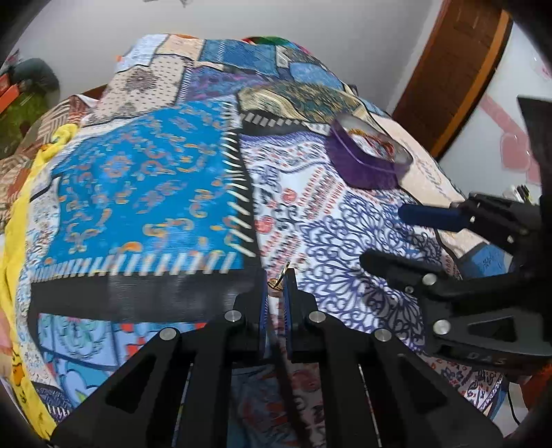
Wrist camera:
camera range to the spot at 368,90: 1.647 meters
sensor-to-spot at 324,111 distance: 0.275 meters
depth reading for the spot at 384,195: 0.185 meters
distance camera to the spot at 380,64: 1.373 meters
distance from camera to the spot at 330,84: 0.597 meters
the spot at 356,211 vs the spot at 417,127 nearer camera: the spot at 356,211
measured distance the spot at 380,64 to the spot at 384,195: 2.051 meters
